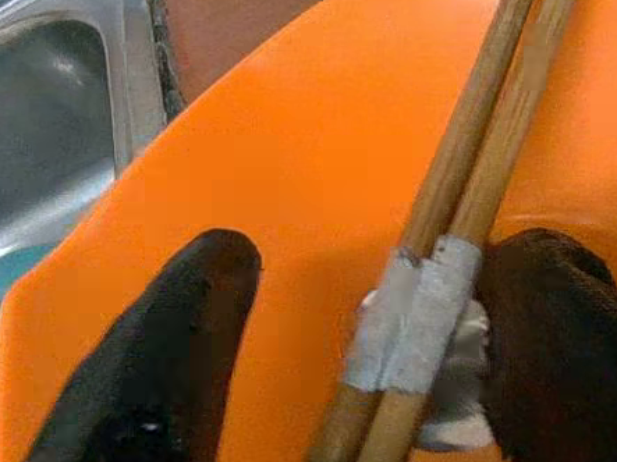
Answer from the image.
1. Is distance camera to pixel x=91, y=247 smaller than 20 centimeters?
Yes.
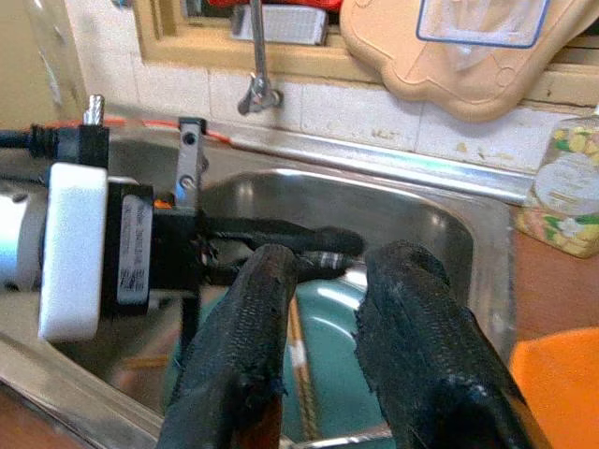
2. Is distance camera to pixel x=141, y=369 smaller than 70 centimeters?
Yes.
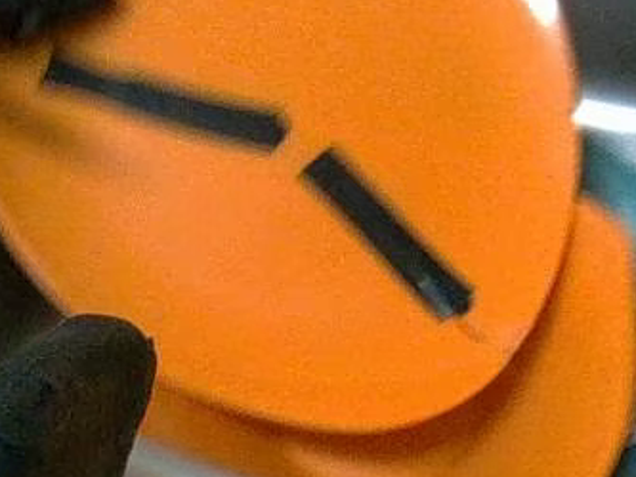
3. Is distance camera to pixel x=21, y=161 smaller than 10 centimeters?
No.
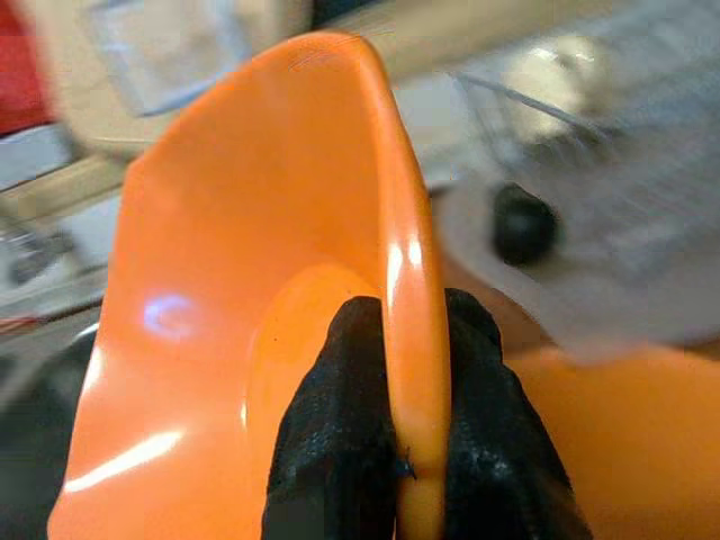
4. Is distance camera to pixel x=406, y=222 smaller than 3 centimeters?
No.
